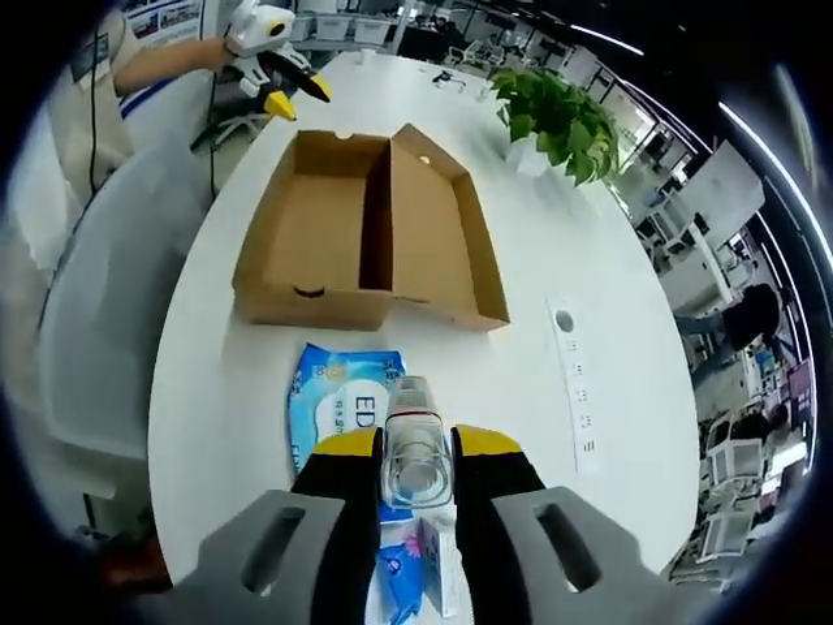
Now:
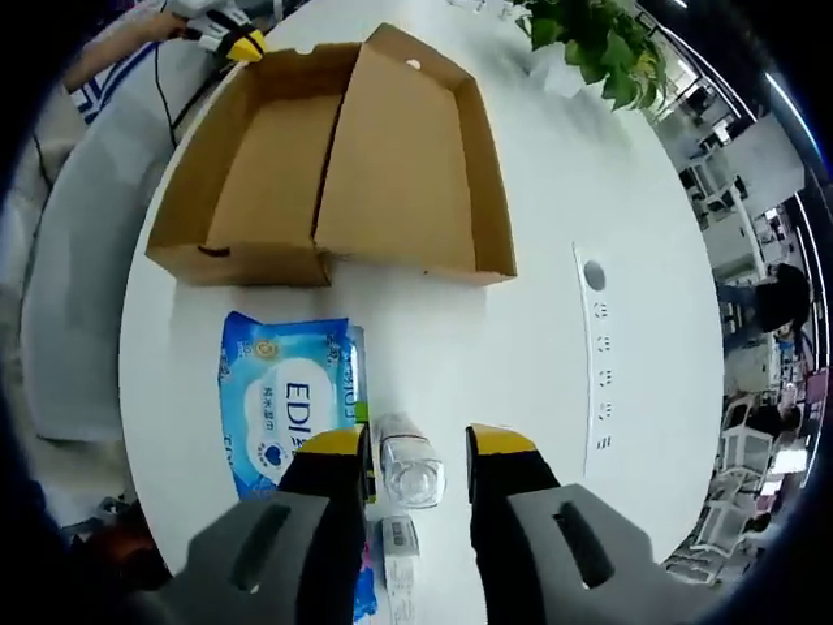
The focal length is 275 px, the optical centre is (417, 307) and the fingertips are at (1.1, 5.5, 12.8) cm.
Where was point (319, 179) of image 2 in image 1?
[361, 243]
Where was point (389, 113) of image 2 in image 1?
[417, 204]
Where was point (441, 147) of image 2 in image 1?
[449, 229]
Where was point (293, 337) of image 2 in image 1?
[357, 363]
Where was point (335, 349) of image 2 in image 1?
[391, 372]
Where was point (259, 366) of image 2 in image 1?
[329, 385]
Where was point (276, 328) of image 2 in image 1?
[344, 356]
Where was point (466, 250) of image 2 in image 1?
[471, 302]
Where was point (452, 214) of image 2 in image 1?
[460, 278]
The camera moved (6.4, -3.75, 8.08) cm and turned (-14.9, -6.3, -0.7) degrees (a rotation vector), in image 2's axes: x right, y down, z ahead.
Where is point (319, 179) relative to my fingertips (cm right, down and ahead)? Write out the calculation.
Same point in image 1: (361, 243)
Lens distortion: too large to triangulate
Estimated depth ≈ 25.8 cm
Right of the camera ≈ -10.5 cm
Down from the camera ≈ -13.8 cm
From the fingertips = (right, down, depth) - fingertips = (-10.5, -13.8, 25.8) - (1.1, 5.5, 12.8) = (-11.6, -19.3, 13.0) cm
Between the fingers? no
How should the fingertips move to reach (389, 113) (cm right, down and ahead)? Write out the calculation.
Same point in image 1: (417, 204)
Lens distortion: too large to triangulate
Estimated depth ≈ 21.5 cm
Right of the camera ≈ -2.7 cm
Down from the camera ≈ -18.6 cm
From the fingertips = (right, down, depth) - fingertips = (-2.7, -18.6, 21.5) - (1.1, 5.5, 12.8) = (-3.8, -24.1, 8.7) cm
Between the fingers? no
